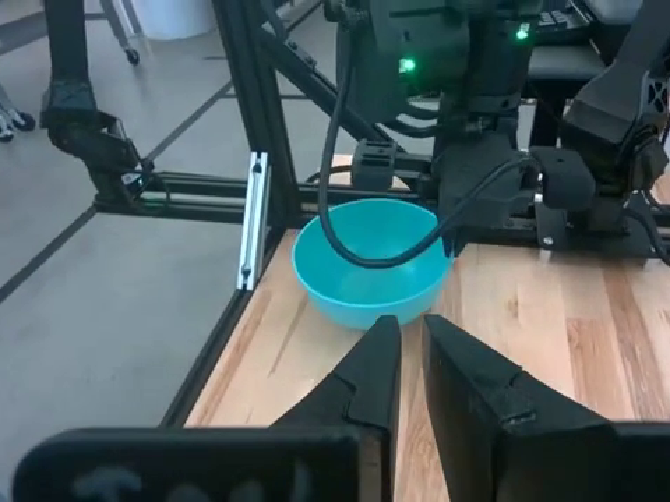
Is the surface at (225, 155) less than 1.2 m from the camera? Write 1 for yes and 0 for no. 0
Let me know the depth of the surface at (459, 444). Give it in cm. 7.9 cm
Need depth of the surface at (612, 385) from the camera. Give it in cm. 36.2 cm
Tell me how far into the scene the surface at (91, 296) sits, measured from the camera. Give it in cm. 176.3 cm
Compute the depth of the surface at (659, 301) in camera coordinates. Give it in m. 0.419 m
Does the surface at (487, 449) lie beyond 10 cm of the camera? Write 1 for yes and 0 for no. 0
